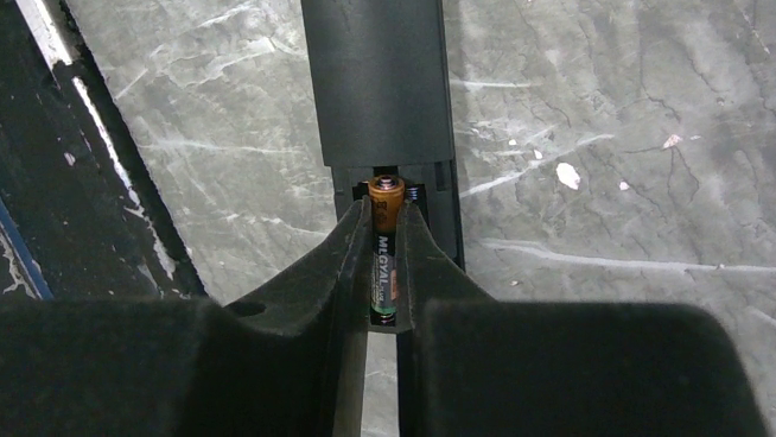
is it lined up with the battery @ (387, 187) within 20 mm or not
yes
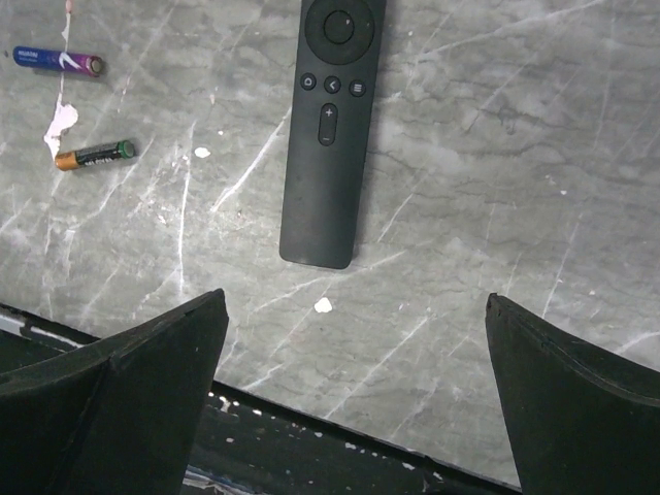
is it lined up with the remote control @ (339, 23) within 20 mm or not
no
